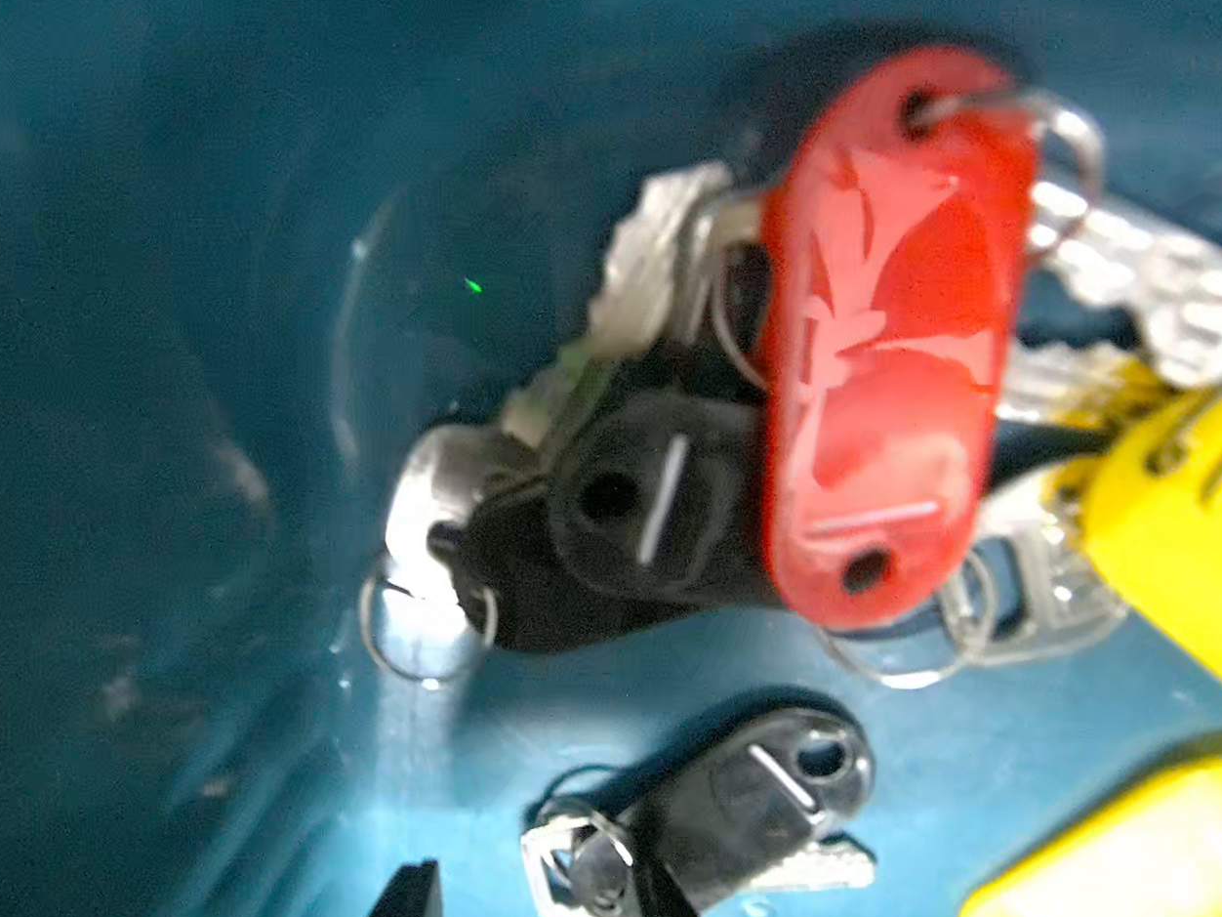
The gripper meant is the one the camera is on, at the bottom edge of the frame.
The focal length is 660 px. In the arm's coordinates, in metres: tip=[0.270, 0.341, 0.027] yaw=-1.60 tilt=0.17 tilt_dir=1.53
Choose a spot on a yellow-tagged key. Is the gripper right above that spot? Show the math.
Yellow-tagged key: at (1206, 844)
Going straight down, the gripper lands at: (565, 833)
Error right in the picture: about 0.085 m
Error up in the picture: about 0.014 m
Picture right, in the arm's axes = (cos(yaw), sin(yaw)) = (cos(-1.60), sin(-1.60)) = (-0.029, -1.000)
Picture up, in the arm's axes = (-sin(yaw), cos(yaw)) = (1.000, -0.029)
Move = error right * picture right + error up * picture up = 0.085 * (-0.029, -1.000) + 0.014 * (1.000, -0.029) = (0.012, -0.085) m
Target = tip + move = (0.270, 0.341) + (0.012, -0.085) = (0.282, 0.256) m
Length of the move = sqrt(0.012^2 + (-0.085)^2) = 0.086 m
Lined up (within 0.02 m)? 0.086 >= 0.02, so no
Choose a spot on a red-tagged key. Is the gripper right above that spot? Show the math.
Red-tagged key: at (894, 229)
Going straight down, the gripper lands at: (565, 833)
Error right in the picture: about 0.027 m
Error up in the picture: about 0.085 m
Picture right, in the arm's axes = (cos(yaw), sin(yaw)) = (cos(-1.60), sin(-1.60)) = (-0.029, -1.000)
Picture up, in the arm's axes = (-sin(yaw), cos(yaw)) = (1.000, -0.029)
Move = error right * picture right + error up * picture up = 0.027 * (-0.029, -1.000) + 0.085 * (1.000, -0.029) = (0.084, -0.029) m
Target = tip + move = (0.270, 0.341) + (0.084, -0.029) = (0.354, 0.312) m
Length of the move = sqrt(0.084^2 + (-0.029)^2) = 0.089 m
Lined up (within 0.02 m)? 0.089 >= 0.02, so no
